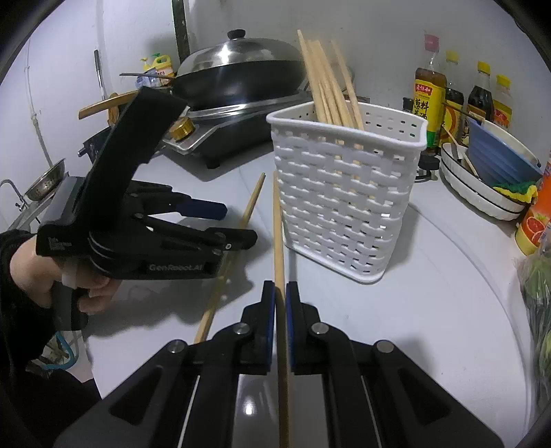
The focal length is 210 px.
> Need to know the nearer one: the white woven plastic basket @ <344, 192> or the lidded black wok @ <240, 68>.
white woven plastic basket
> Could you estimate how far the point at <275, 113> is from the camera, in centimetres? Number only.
12.8
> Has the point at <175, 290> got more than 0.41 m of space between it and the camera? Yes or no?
no
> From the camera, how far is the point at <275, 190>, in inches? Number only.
7.8
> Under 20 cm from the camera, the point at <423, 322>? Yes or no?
yes
